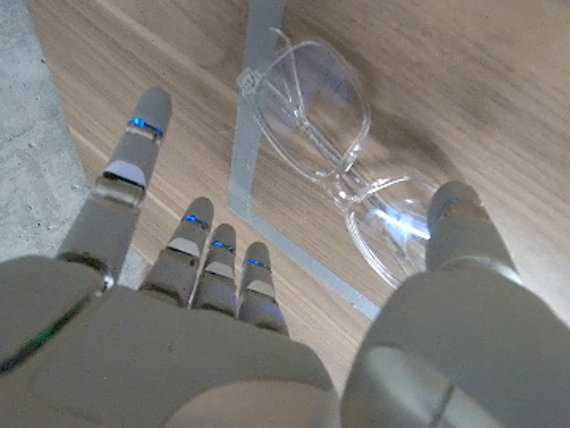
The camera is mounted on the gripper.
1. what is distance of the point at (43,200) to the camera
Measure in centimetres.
~41.6 cm
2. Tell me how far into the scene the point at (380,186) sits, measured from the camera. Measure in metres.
~0.183 m
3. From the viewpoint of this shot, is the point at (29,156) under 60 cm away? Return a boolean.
True
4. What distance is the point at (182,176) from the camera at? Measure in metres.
~0.300 m
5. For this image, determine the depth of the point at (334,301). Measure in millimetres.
~276 mm
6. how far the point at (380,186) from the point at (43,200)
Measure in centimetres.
~41.1 cm
